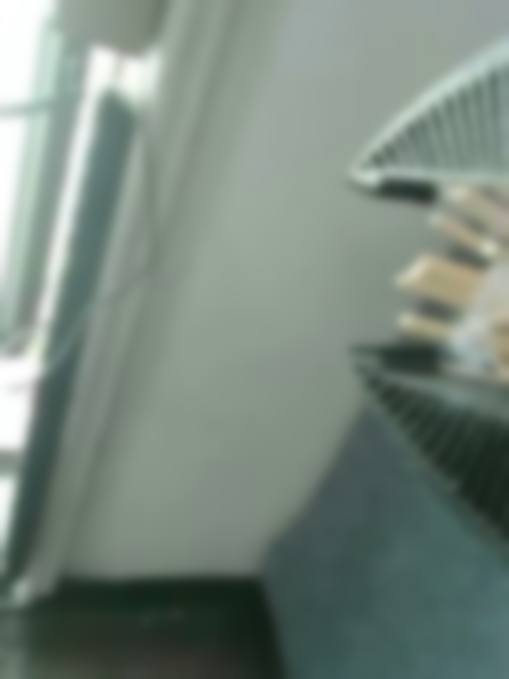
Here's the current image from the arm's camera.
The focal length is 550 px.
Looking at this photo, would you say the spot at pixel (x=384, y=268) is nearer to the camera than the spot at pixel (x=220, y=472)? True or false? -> true
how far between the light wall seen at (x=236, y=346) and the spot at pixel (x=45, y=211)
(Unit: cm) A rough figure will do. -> roughly 37 centimeters
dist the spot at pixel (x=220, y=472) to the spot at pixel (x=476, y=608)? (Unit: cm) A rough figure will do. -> roughly 26 centimeters
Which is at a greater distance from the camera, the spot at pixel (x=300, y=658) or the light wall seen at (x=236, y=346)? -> the spot at pixel (x=300, y=658)
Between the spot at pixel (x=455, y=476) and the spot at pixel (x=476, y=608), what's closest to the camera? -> the spot at pixel (x=455, y=476)
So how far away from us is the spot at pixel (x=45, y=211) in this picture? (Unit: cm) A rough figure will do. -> roughly 69 centimeters
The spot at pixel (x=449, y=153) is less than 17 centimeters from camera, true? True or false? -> true
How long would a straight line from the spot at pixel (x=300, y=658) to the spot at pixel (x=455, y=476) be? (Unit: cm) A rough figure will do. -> roughly 63 centimeters
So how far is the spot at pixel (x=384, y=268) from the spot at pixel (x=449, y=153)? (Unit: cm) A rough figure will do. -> roughly 38 centimeters
